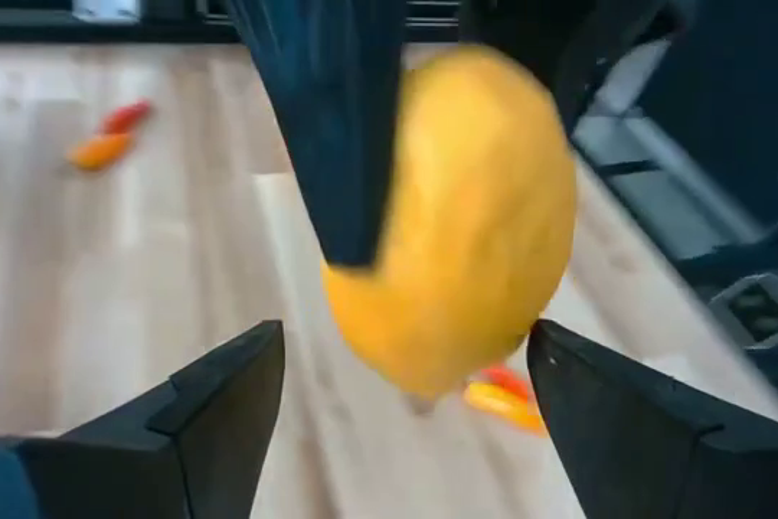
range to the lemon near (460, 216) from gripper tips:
4 cm
